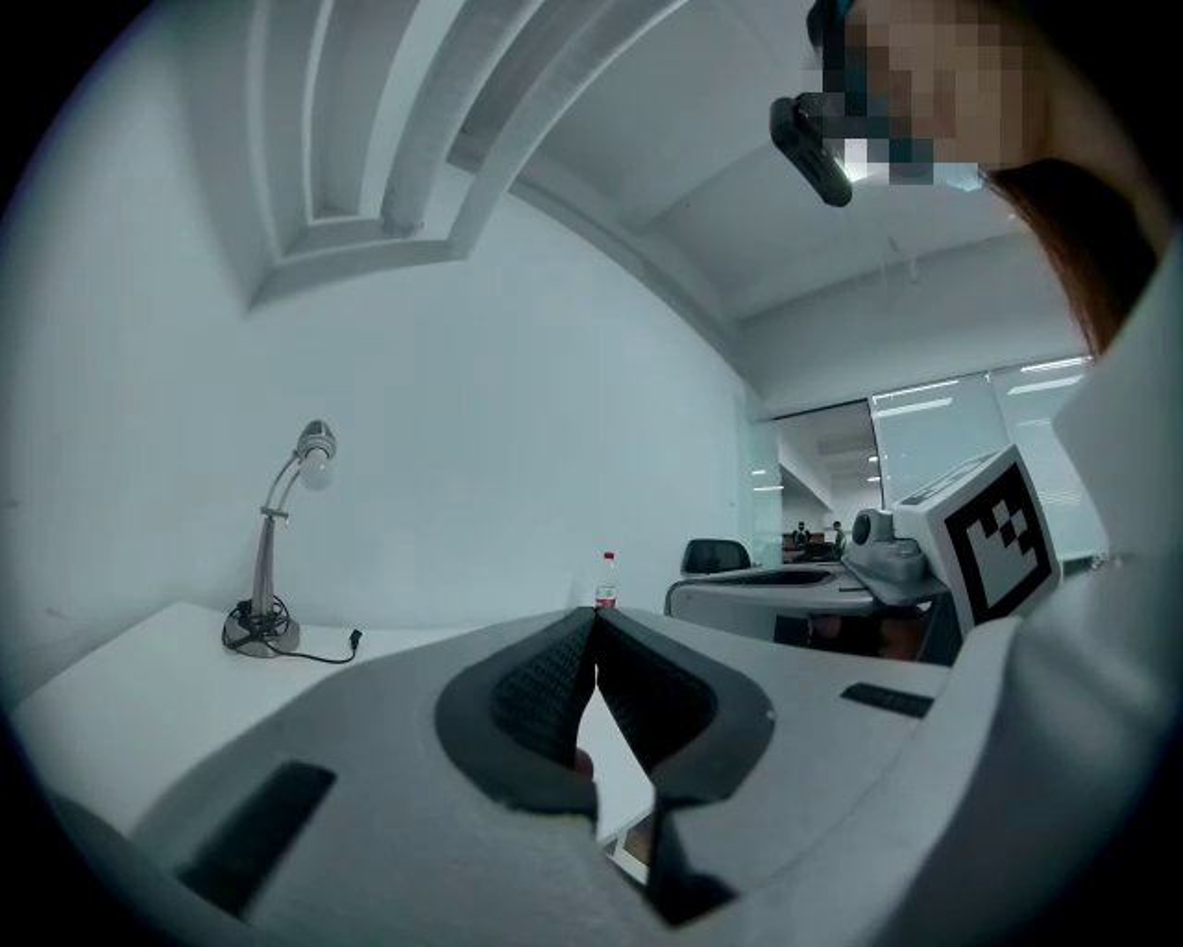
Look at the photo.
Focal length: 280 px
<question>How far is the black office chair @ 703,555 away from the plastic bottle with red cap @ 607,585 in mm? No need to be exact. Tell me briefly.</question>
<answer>Around 711 millimeters.</answer>
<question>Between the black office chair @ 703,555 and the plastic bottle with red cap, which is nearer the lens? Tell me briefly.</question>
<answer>Looks like the plastic bottle with red cap.</answer>
